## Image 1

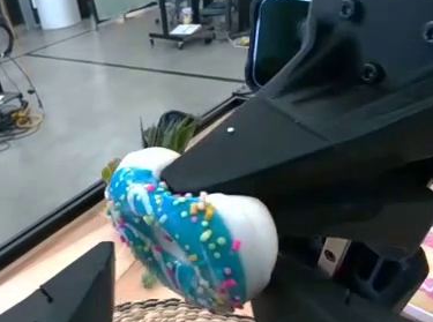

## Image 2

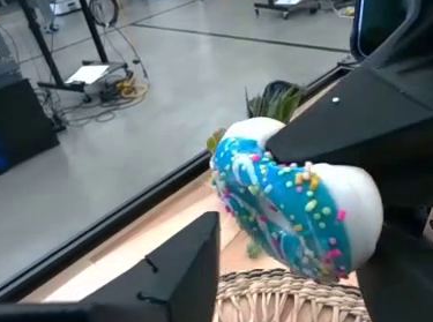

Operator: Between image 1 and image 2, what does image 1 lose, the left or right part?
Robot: left
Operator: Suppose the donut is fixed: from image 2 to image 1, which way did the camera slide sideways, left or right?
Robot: right
